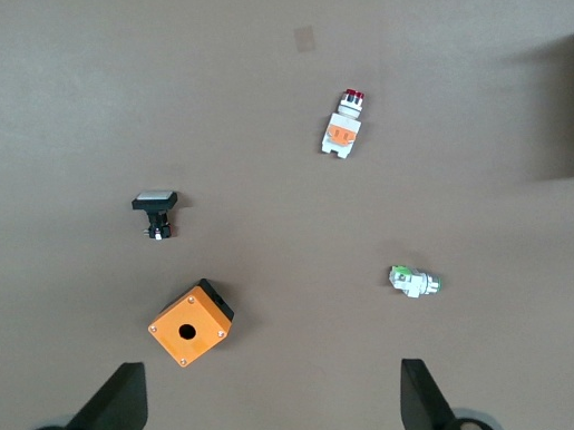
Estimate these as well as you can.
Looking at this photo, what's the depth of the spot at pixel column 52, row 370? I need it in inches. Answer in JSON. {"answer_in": 25.5}
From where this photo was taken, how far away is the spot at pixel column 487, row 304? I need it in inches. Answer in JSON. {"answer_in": 23.5}
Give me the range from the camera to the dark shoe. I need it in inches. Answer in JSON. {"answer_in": null}
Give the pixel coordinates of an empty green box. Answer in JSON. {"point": null}
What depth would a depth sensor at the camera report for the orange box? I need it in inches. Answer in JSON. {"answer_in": 21.8}
